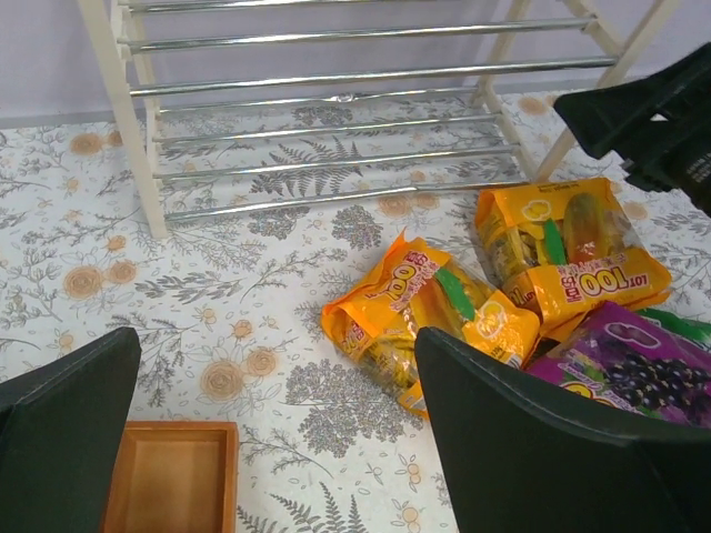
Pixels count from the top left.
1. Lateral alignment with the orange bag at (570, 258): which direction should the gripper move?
right
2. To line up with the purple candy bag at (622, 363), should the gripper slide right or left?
right
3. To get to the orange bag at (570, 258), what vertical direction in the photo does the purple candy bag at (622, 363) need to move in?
up
